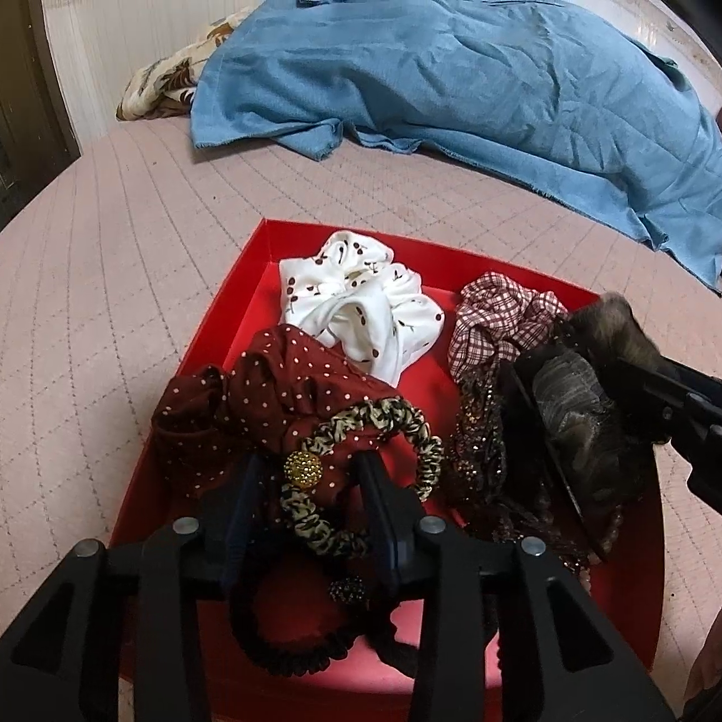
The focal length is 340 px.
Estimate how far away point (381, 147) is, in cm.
36.2
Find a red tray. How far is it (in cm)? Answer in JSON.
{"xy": [256, 304], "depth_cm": 19.3}
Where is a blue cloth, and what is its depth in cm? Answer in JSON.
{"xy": [389, 86], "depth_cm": 30.1}
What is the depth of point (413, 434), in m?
0.120
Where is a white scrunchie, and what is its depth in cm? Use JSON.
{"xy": [346, 294], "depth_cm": 13.5}
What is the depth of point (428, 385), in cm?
16.4
